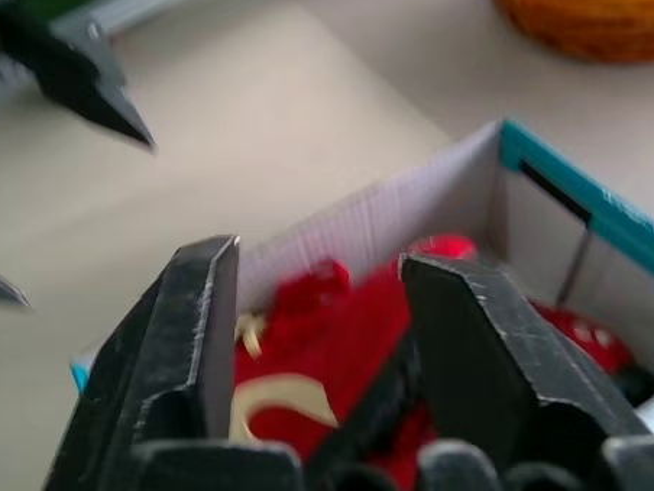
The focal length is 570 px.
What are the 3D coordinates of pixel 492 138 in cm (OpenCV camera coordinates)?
(7.2, -4.7, 25.5)

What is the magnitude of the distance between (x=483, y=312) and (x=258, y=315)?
0.18 metres

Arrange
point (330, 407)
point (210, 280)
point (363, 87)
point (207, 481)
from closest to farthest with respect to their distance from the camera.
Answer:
point (207, 481), point (210, 280), point (330, 407), point (363, 87)

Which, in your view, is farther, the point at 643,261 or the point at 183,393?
the point at 643,261

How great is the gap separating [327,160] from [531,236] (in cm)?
14.5

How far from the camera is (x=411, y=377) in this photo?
0.19 m

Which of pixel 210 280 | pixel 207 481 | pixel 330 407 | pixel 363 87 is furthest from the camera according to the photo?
pixel 363 87

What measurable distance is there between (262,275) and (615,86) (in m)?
0.27

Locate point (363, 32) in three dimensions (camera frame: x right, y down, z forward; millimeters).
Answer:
(28, -167, 448)

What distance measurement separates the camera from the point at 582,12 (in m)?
0.36

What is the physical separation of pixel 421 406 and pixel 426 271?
0.353 ft

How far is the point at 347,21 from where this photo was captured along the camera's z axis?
1.508 ft

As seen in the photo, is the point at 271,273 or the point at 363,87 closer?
the point at 271,273

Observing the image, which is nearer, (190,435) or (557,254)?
(190,435)

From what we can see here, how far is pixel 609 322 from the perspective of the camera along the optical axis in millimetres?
245

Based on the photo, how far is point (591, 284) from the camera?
0.809ft

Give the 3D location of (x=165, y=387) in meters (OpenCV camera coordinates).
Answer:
(-0.018, 0.016, 0.061)

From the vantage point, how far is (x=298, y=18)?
47.1cm

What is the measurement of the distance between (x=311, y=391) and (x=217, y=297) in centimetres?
14.9

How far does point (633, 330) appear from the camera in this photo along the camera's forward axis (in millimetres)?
236

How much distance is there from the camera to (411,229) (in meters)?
0.27

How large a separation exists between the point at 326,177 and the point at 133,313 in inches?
11.49

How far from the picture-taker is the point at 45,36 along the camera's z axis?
0.666 feet
